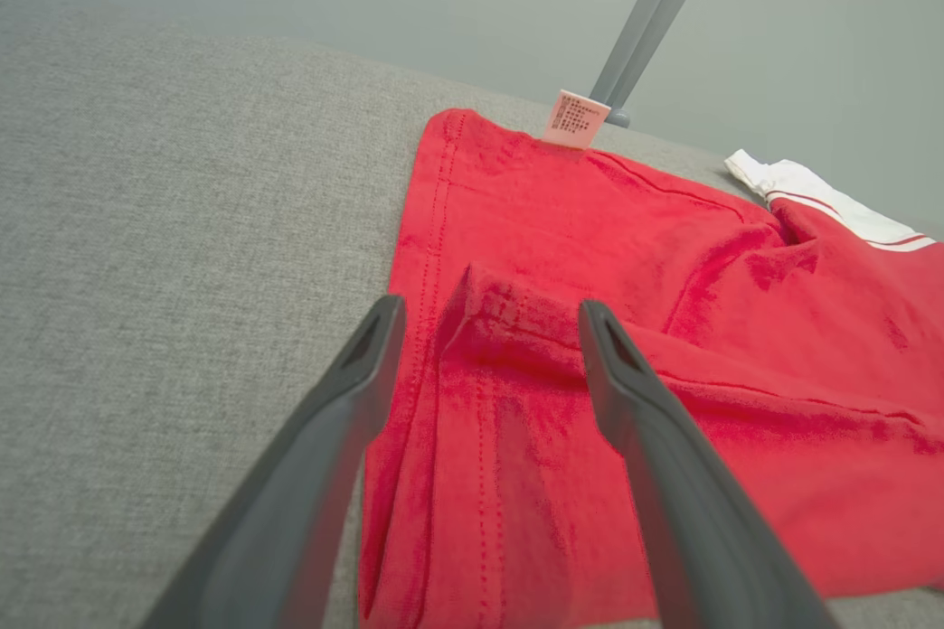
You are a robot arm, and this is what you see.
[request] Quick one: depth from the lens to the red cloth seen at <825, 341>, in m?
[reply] 0.199 metres
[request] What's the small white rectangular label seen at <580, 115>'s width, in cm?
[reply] 2.3 centimetres
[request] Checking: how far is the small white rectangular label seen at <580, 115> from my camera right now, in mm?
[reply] 203 millimetres
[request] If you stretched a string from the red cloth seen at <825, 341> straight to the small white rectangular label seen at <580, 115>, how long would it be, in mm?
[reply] 154 millimetres
